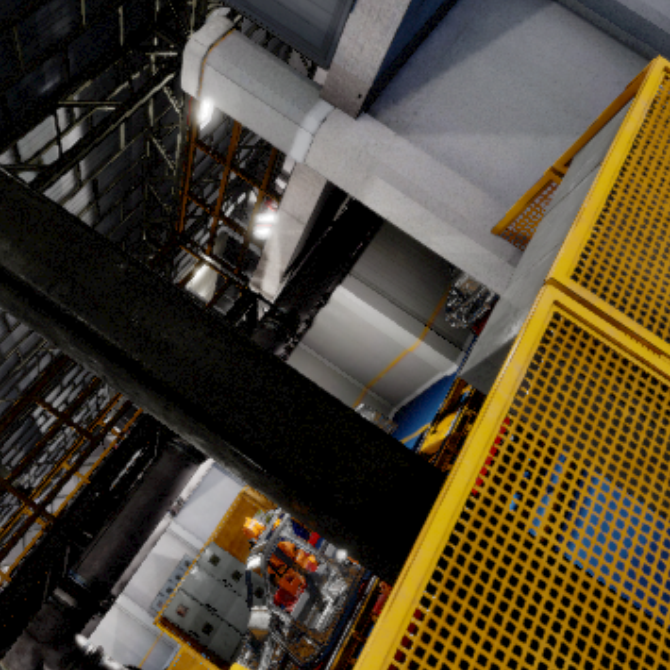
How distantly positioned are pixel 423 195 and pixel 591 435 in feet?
10.8

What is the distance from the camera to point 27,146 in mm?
10345

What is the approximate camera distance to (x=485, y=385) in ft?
11.0

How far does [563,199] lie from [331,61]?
247 centimetres

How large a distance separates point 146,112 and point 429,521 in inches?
536

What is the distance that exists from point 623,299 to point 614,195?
1.77 ft

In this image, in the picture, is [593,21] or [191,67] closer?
[191,67]

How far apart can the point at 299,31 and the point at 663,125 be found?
2.93 m

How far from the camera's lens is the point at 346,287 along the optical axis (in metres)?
13.7

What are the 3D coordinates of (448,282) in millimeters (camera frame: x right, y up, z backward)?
(2601, 1245, -14756)

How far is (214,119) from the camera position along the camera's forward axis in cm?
1786

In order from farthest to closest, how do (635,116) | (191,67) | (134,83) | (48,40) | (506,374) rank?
(134,83)
(48,40)
(191,67)
(635,116)
(506,374)

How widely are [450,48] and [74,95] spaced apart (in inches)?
281

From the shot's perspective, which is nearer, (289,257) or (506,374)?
(506,374)

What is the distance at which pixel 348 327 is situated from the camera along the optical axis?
15010mm

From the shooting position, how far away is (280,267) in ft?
25.9

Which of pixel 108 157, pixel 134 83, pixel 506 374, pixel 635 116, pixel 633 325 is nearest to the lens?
pixel 506 374

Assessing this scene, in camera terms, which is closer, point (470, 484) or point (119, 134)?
point (470, 484)

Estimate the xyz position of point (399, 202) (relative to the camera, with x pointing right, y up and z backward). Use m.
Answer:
(0.55, 1.19, -5.57)

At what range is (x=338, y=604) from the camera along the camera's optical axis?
834 centimetres

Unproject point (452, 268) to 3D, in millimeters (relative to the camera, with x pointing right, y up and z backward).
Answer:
(2468, 1430, -13557)

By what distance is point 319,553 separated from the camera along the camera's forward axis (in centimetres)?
852

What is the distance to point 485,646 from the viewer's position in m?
2.63
